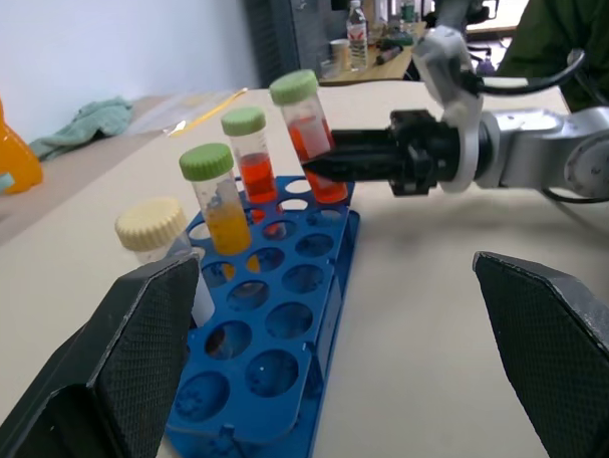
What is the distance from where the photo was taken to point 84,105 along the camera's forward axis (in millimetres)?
831

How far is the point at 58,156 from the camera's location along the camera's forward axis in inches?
27.22

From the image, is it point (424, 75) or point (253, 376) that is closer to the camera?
point (253, 376)

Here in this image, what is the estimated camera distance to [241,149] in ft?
1.019

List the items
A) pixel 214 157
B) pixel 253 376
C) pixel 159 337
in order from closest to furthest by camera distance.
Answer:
pixel 159 337, pixel 253 376, pixel 214 157

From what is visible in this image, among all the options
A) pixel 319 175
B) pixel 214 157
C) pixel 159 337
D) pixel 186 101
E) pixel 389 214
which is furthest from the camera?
pixel 186 101

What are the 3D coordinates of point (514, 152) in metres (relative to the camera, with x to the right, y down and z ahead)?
(0.154, -0.056, 0.290)

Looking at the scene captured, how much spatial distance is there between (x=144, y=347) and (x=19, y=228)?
54.3 centimetres

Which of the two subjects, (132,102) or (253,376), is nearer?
(253,376)

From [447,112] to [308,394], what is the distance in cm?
21.6

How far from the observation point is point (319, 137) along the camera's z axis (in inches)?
11.52

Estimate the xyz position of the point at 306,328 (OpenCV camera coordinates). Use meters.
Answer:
(0.001, 0.057, 0.227)

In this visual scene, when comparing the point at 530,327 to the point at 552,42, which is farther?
the point at 552,42

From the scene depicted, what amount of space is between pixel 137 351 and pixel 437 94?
0.913ft

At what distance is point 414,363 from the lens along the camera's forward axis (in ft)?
0.805

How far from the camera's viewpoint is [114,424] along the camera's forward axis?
60 mm

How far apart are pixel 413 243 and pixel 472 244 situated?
0.046 meters

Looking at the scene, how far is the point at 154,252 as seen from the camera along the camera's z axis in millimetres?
197

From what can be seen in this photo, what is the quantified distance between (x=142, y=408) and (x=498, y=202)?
1.178 feet

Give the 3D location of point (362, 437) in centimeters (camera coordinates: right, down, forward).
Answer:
(3.2, 11.4, 21.5)

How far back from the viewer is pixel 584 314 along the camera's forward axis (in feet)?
0.215

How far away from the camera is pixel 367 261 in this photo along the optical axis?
0.328m

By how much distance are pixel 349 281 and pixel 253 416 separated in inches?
6.08
